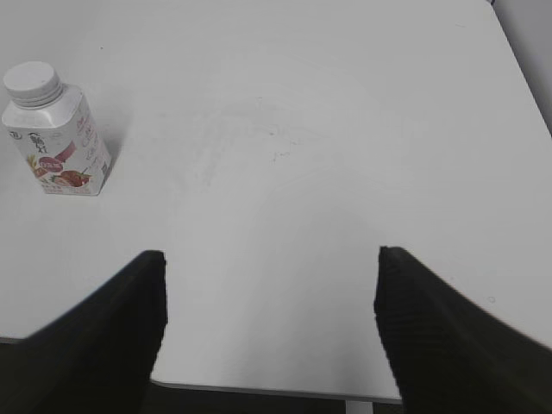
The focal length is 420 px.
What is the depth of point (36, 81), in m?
0.33
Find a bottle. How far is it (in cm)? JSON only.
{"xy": [58, 147], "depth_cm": 36.2}
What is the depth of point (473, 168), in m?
0.45
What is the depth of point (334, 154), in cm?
45.9
